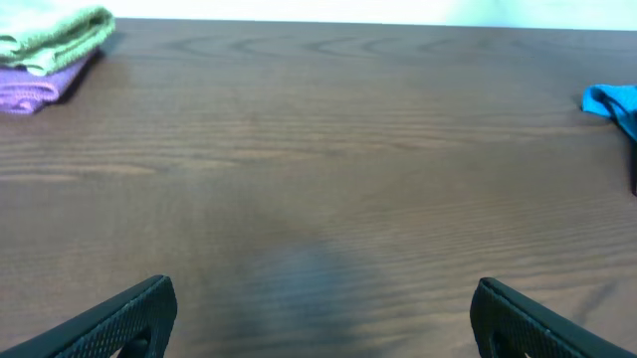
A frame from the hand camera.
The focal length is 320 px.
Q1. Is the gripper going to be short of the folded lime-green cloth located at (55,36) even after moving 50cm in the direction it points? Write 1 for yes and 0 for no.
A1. 0

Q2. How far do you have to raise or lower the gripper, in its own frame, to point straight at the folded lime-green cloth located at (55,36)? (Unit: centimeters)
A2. up 6.0

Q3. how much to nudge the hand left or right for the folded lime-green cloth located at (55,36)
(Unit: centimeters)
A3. left 27.9

